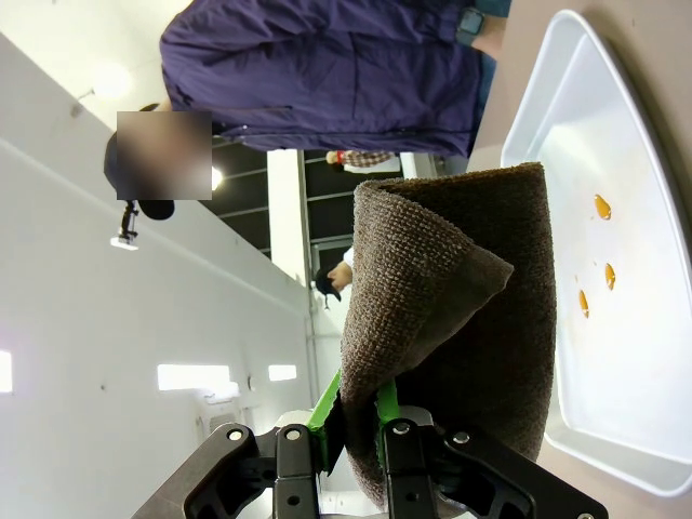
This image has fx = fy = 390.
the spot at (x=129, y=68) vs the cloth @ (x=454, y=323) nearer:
the cloth @ (x=454, y=323)
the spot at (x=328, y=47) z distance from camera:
2.0 feet
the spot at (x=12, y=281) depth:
4.4 feet
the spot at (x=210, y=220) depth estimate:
11.4 feet
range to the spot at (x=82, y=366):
5.6 feet
